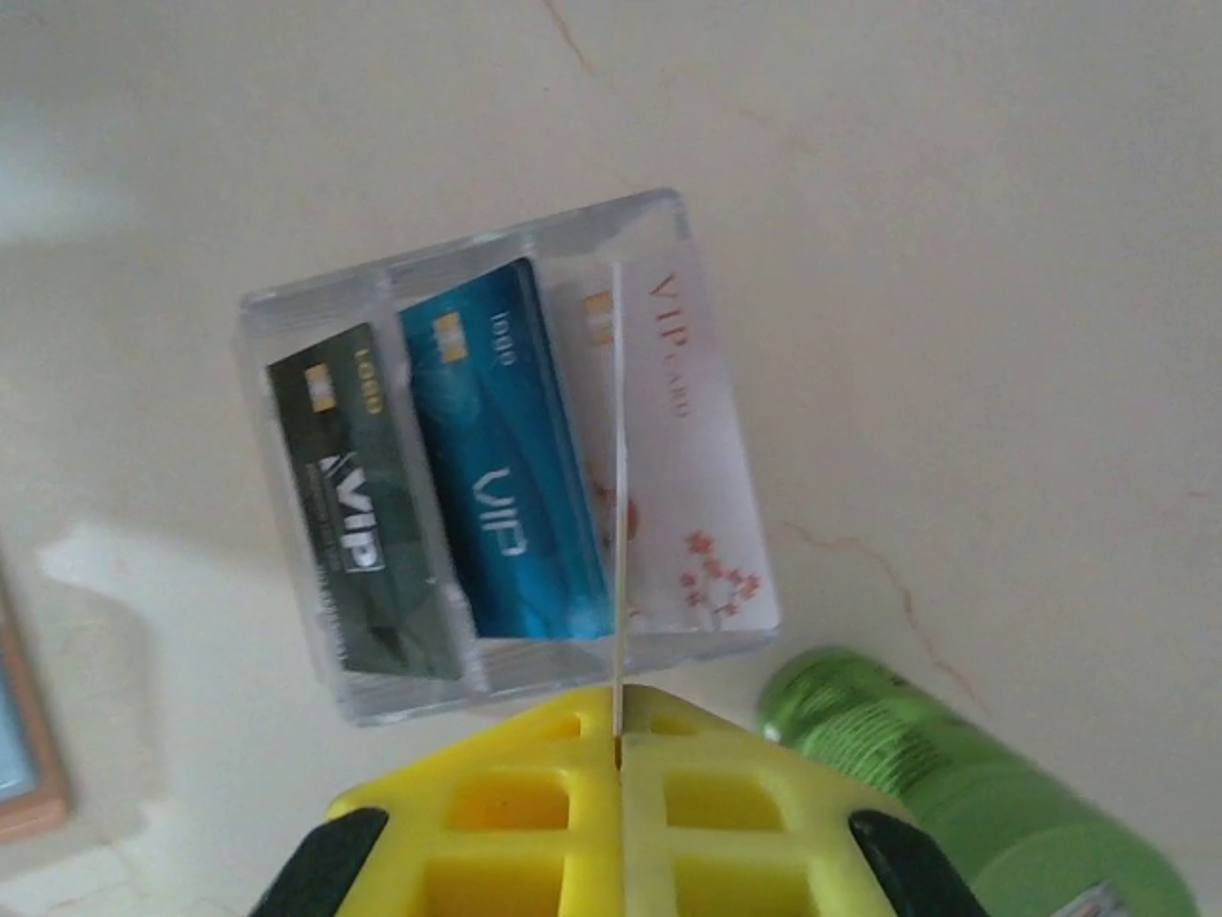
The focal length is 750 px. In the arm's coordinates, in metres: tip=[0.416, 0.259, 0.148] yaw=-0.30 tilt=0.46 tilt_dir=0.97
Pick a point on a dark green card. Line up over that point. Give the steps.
Dark green card: pixel (356, 509)
Where the gripper would land: (567, 596)
Error right in the image ≈ -0.051 m
Error up in the image ≈ 0.018 m
Image right, in the arm's axes = (cos(yaw), sin(yaw)) = (cos(-0.30), sin(-0.30)) = (0.955, -0.296)
Image up, in the arm's axes = (-sin(yaw), cos(yaw)) = (0.296, 0.955)
Move = error right × image right + error up × image up = -0.051 × (0.955, -0.296) + 0.018 × (0.296, 0.955) = (-0.043, 0.032) m
Goal = tip + move = (0.416, 0.259) + (-0.043, 0.032) = (0.373, 0.291) m
Distance to move = √((-0.043)² + 0.032²) = 0.054 m
Lined up before moving (within 0.02 m)? 0.054 ≥ 0.02, so no
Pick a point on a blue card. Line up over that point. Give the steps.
Blue card: pixel (501, 459)
Where the gripper would land: (567, 596)
Error right in the image ≈ -0.015 m
Error up in the image ≈ 0.031 m
Image right, in the arm's axes = (cos(yaw), sin(yaw)) = (cos(-0.30), sin(-0.30)) = (0.955, -0.296)
Image up, in the arm's axes = (-sin(yaw), cos(yaw)) = (0.296, 0.955)
Move = error right × image right + error up × image up = -0.015 × (0.955, -0.296) + 0.031 × (0.296, 0.955) = (-0.005, 0.034) m
Goal = tip + move = (0.416, 0.259) + (-0.005, 0.034) = (0.411, 0.293) m
Distance to move = √((-0.005)² + 0.034²) = 0.034 m
Lined up before moving (within 0.02 m)? 0.034 ≥ 0.02, so no
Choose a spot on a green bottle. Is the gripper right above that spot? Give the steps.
Green bottle: pixel (917, 755)
Where the gripper would land: (567, 596)
Error right in the image ≈ 0.074 m
Error up in the image ≈ -0.032 m
Image right, in the arm's axes = (cos(yaw), sin(yaw)) = (cos(-0.30), sin(-0.30)) = (0.955, -0.296)
Image up, in the arm's axes = (-sin(yaw), cos(yaw)) = (0.296, 0.955)
Move = error right × image right + error up × image up = 0.074 × (0.955, -0.296) + (-0.032) × (0.296, 0.955) = (0.061, -0.052) m
Goal = tip + move = (0.416, 0.259) + (0.061, -0.052) = (0.477, 0.207) m
Distance to move = √(0.061² + (-0.052)²) = 0.080 m
Lined up (within 0.02 m)? 0.080 ≥ 0.02, so no
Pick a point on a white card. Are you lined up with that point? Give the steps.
White card: pixel (688, 459)
Where the gripper would land: (567, 596)
Error right in the image ≈ 0.026 m
Error up in the image ≈ 0.031 m
Image right, in the arm's axes = (cos(yaw), sin(yaw)) = (cos(-0.30), sin(-0.30)) = (0.955, -0.296)
Image up, in the arm's axes = (-sin(yaw), cos(yaw)) = (0.296, 0.955)
Move = error right × image right + error up × image up = 0.026 × (0.955, -0.296) + 0.031 × (0.296, 0.955) = (0.034, 0.022) m
Goal = tip + move = (0.416, 0.259) + (0.034, 0.022) = (0.450, 0.281) m
Distance to move = √(0.034² + 0.022²) = 0.040 m
Lined up (within 0.02 m)? 0.040 ≥ 0.02, so no
